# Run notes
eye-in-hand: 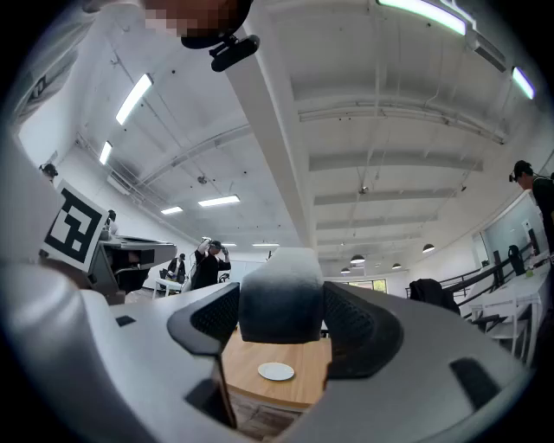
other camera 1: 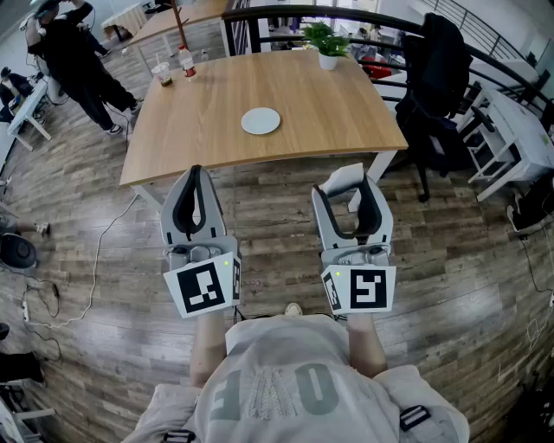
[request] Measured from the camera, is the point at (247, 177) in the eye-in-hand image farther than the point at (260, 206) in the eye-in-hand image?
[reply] No.
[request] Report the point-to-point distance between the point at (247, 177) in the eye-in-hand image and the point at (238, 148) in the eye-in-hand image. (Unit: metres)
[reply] Roughly 0.89 meters.
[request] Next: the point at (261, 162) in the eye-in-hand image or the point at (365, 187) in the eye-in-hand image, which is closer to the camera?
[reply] The point at (365, 187) in the eye-in-hand image.
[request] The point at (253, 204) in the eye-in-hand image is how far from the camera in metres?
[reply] Roughly 4.48 meters.
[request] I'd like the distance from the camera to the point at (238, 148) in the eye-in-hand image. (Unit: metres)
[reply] Roughly 2.62 meters.
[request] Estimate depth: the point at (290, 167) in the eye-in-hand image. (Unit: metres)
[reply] Roughly 1.19 meters.
